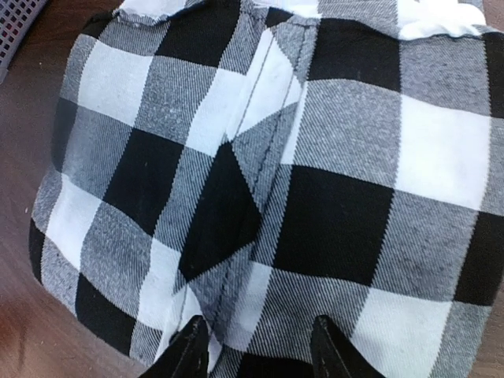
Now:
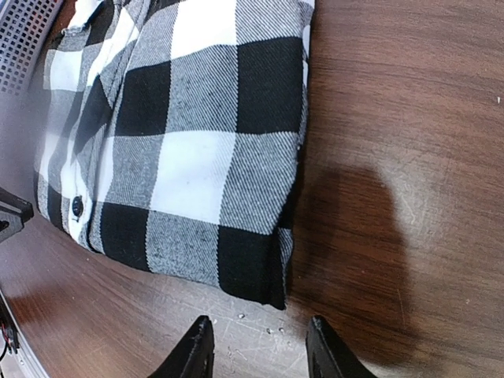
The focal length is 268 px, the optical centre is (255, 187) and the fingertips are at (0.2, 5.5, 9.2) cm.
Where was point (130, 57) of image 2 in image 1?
[295, 135]
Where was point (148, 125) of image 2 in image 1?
[339, 267]
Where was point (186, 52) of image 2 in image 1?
[423, 194]
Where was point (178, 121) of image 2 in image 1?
[400, 282]
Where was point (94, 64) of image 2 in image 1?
[207, 109]
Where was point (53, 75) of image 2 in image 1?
[88, 81]
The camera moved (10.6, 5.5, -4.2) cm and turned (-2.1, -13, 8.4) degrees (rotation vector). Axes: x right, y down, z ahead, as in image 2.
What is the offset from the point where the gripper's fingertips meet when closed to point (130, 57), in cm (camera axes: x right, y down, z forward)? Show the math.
Match in image 1: (295, 135)
Lens distortion: too large to triangulate
Depth ~ 13.8 cm
Right of the camera ~ -7.7 cm
Down from the camera ~ -7.9 cm
From the fingertips = (right, down, depth) - fingertips = (-7.7, -7.9, 13.8) - (0.2, 5.5, 9.2) = (-7.9, -13.4, 4.6) cm
If I closed now, would that point be between the fingertips? no
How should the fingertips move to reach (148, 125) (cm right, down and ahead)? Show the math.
Match in image 1: (339, 267)
Lens distortion: small
Without the rotation = (339, 267) rotated by (2.1, 13, -8.4) degrees = (423, 245)
Disparity in x = 423 - 148 = 275 px
Pixels from centre = 423 - 255 = 168 px
Depth = (focal length * move right - pixels from centre * move ahead) / disparity = (268 * 10.6 - 168 * (-4.2)) / 275 = (2840.8 - (-705.6)) / 275 = 3546.4 / 275 = 12.9 cm
Right of the camera ~ -5.6 cm
Down from the camera ~ -3.2 cm
From the fingertips = (right, down, depth) - fingertips = (-5.6, -3.2, 12.9) - (0.2, 5.5, 9.2) = (-5.8, -8.7, 3.7) cm
If I closed now, would that point be between the fingertips? no
